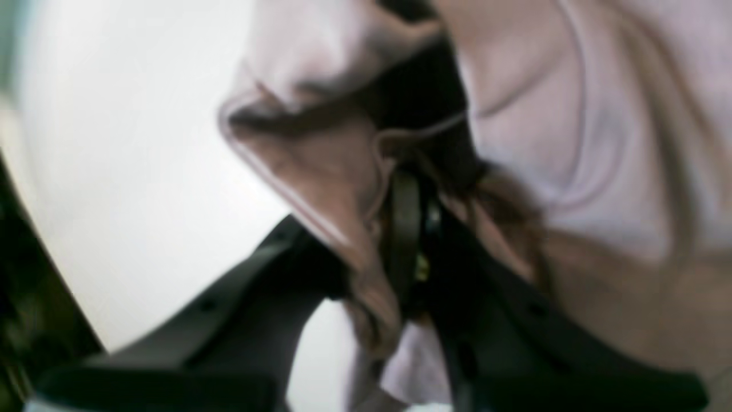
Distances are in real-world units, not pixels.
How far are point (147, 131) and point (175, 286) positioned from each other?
139 millimetres

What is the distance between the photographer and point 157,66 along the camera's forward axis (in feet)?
0.68

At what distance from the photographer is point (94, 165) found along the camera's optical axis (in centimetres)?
30.0

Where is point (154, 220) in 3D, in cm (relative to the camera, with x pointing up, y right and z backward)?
(-1.0, -18.9, -26.9)

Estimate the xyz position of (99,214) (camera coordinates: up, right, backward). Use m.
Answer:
(-0.005, -0.291, -0.328)

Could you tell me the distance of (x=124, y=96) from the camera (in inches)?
9.36

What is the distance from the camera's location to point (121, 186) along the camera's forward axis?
0.28m

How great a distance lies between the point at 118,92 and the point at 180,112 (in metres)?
0.08

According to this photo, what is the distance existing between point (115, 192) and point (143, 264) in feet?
0.24

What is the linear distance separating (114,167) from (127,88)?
0.09 m

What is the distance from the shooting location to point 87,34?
0.784ft

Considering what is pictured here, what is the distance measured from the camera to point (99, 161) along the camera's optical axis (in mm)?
291

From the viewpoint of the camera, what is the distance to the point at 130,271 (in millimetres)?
328

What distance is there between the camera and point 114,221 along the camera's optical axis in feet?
1.03

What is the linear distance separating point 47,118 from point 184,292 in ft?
0.84

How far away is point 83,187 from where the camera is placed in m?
0.33

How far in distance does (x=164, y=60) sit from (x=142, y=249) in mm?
187

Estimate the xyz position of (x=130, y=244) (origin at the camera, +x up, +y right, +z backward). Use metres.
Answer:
(-0.035, -0.242, -0.308)
